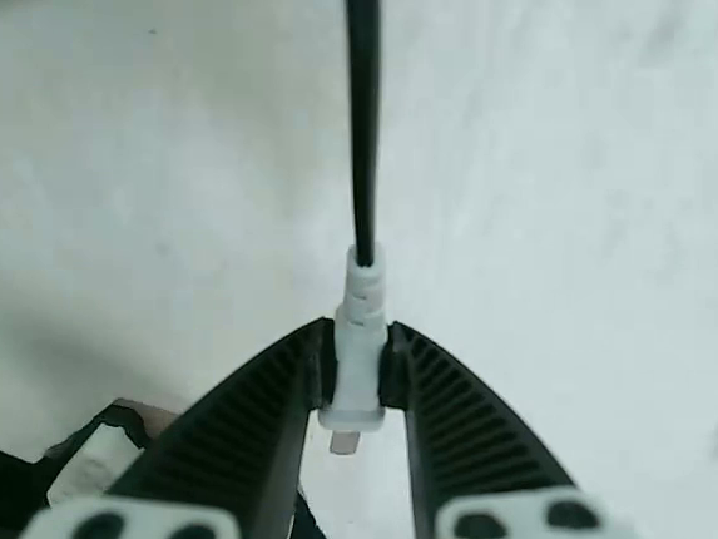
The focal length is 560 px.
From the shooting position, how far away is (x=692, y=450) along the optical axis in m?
0.204

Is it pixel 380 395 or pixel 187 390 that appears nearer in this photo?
pixel 380 395

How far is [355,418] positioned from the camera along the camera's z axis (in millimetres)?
130

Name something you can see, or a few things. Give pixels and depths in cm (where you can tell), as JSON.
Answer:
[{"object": "white plug", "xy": [359, 376], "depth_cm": 12.9}, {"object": "black cord", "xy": [361, 118]}, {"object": "metal prong", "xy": [343, 444]}]

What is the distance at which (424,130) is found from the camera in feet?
0.497

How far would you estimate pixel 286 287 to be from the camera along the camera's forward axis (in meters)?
0.189

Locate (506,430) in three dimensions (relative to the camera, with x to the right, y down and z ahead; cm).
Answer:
(2.5, 2.7, 9.5)

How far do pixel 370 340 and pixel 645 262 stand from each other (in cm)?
9.1

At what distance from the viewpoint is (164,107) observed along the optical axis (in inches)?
6.29

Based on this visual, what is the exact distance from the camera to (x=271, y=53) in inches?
5.76

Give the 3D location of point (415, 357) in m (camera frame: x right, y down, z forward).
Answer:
(0.012, 0.019, 0.122)

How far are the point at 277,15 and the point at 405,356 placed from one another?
89mm

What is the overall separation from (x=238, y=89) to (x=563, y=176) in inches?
3.58

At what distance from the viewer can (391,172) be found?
16.0 cm

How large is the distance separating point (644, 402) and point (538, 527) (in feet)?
0.469

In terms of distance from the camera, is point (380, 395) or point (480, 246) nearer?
point (380, 395)

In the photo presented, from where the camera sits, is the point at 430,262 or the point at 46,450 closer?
the point at 430,262

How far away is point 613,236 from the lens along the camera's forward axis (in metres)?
0.161
